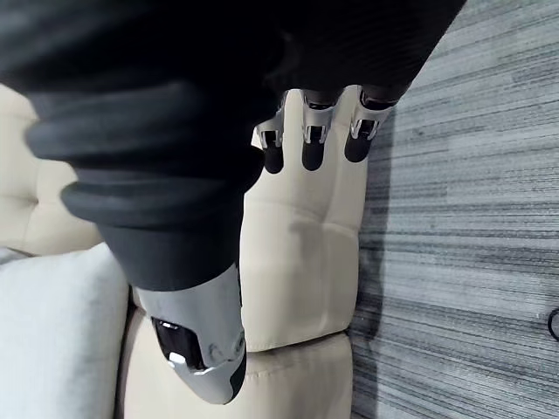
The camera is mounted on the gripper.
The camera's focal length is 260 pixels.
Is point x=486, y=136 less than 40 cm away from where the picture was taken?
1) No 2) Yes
1) No

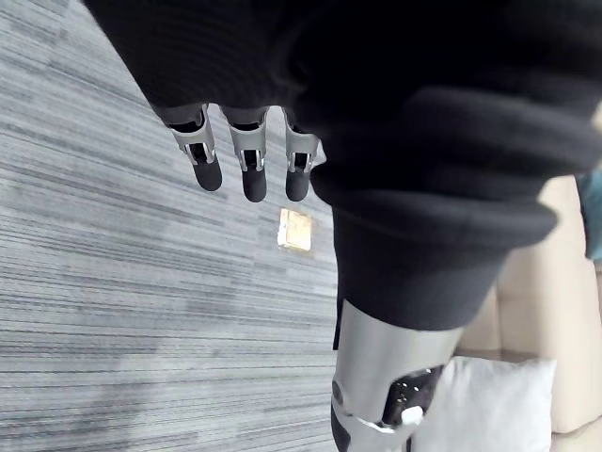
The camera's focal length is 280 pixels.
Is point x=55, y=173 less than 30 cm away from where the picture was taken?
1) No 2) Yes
1) No

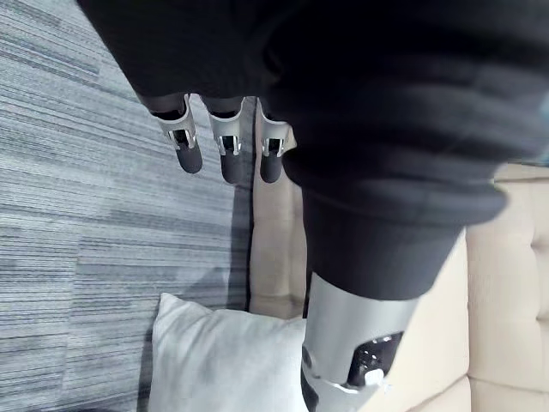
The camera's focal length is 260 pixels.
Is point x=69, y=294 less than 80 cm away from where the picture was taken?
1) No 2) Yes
2) Yes

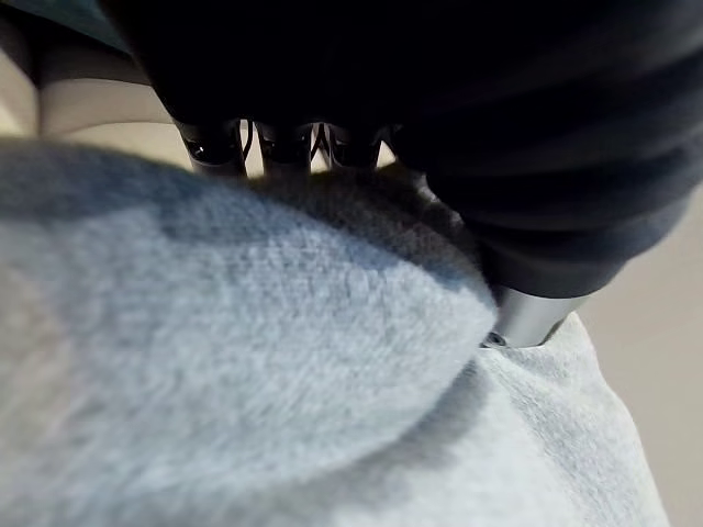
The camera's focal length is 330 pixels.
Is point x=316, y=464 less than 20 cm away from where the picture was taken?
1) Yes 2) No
1) Yes

